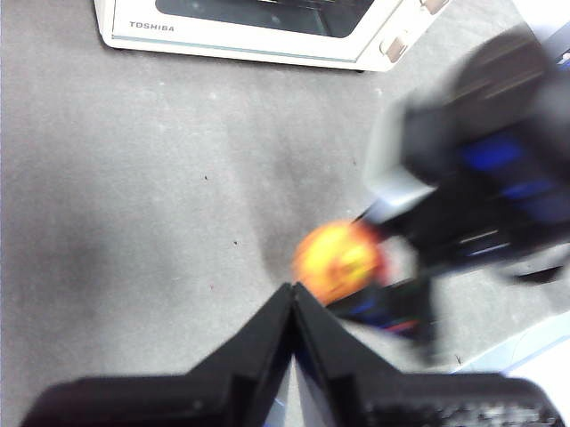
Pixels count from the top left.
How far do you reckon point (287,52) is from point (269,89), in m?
About 0.047 m apart.
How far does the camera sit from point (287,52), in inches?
Approximately 18.5 in.
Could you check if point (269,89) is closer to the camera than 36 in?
yes
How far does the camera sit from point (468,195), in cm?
It's roughly 22.3 cm from the lens.
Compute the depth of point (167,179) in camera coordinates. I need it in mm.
That's 385 mm.
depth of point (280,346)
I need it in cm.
It's 9.7 cm away.
